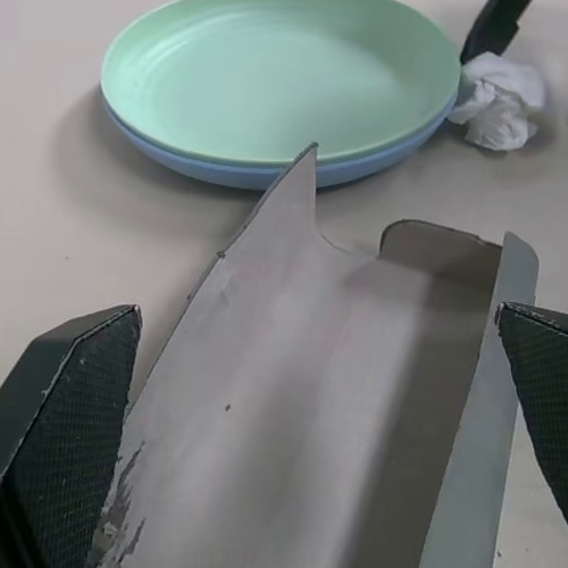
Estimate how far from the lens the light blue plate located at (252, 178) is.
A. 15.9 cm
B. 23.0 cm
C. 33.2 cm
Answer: B
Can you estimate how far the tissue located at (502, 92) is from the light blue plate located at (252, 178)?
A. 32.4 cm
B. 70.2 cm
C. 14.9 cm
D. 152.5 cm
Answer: C
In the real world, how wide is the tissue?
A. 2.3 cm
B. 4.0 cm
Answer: B
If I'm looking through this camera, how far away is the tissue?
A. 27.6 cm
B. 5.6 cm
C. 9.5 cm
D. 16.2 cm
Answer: A
